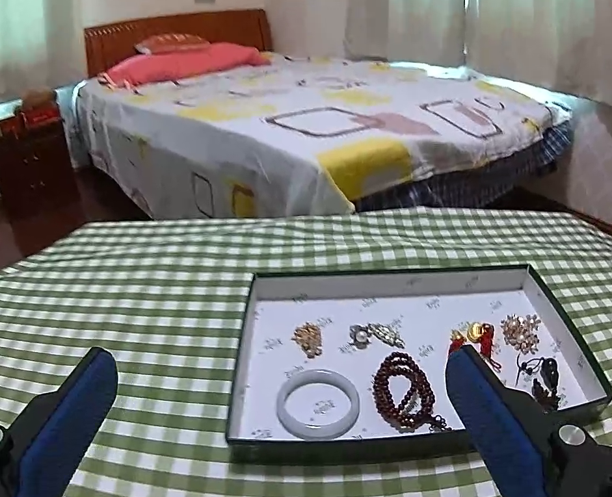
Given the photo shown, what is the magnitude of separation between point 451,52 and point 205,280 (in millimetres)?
1761

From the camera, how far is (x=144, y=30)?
6.862 ft

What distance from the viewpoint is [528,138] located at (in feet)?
3.842

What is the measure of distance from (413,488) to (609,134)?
174.1 centimetres

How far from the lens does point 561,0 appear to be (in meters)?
1.151

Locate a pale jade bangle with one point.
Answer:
(319, 402)

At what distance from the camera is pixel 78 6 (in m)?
1.695

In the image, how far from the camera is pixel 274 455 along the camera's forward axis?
0.263 meters

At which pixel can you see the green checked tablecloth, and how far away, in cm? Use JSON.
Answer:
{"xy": [166, 314], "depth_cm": 42.2}

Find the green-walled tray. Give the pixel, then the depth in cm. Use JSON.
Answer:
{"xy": [413, 449], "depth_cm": 26.1}

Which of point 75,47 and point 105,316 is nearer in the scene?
point 105,316

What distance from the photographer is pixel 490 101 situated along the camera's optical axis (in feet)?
4.211

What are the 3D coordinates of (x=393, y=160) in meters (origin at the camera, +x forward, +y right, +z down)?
(0.722, 0.163, -0.162)

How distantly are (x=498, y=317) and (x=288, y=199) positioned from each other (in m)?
0.423

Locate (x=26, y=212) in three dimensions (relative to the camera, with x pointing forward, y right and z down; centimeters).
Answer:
(175.4, -147.8, -18.4)

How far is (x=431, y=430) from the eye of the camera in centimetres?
29.0

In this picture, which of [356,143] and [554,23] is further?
[554,23]

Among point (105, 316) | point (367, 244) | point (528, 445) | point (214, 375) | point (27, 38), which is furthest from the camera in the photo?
point (27, 38)

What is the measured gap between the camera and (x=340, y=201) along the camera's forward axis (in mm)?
647
